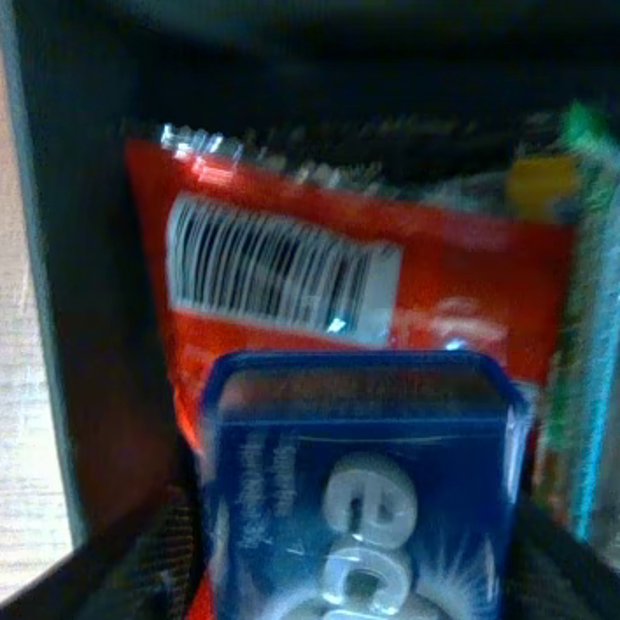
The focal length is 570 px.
What three-part shift, in the hand's frame, reaches the blue packet near x=361, y=457? Give it in cm. A rough figure will do. Answer: Move the gripper 0 centimetres right, 2 centimetres up and 1 centimetre back.
